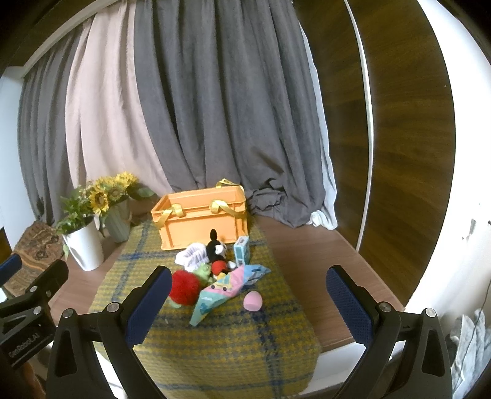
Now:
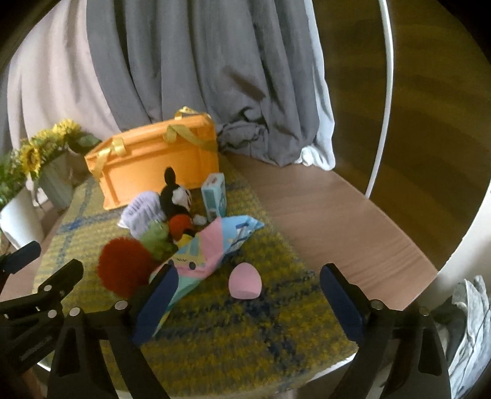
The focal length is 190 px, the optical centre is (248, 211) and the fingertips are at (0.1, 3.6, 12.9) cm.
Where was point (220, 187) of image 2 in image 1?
[245, 246]
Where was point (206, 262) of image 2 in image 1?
[233, 288]
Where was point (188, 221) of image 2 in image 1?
[224, 264]
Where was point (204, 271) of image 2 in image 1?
[231, 292]
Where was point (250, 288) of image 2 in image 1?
[255, 305]
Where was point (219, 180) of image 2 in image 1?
[245, 241]
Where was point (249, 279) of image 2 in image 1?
[255, 300]
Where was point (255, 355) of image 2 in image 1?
[252, 340]
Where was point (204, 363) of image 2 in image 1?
[222, 341]
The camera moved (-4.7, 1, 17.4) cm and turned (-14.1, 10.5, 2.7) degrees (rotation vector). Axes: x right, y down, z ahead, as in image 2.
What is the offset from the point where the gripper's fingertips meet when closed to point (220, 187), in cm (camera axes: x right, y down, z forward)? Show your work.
In image 1: (245, 246)
Lens distortion: too large to triangulate
Depth: about 29.0 cm
Right of the camera = (x - centre x) * depth / focal length = (220 - 248) * 29.0 / 190 = -4.3 cm
Down from the camera = (y - centre y) * depth / focal length = (187 - 211) * 29.0 / 190 = -3.7 cm
Offset = (right, down, depth) - fingertips = (-4.3, -3.7, 29.0) - (0.1, 3.6, 12.9) = (-4.4, -7.3, 16.1) cm
If I closed now, would that point be between the fingertips? no
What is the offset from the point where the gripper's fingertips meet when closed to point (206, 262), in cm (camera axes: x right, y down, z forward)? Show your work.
In image 1: (233, 288)
Lens distortion: too large to triangulate
Depth: about 20.7 cm
Right of the camera: about -4.7 cm
Down from the camera: about 5.8 cm
Offset = (right, down, depth) - fingertips = (-4.7, 5.8, 20.7) - (0.1, 3.6, 12.9) = (-4.8, 2.2, 7.8) cm
If I closed now, would that point be between the fingertips? no
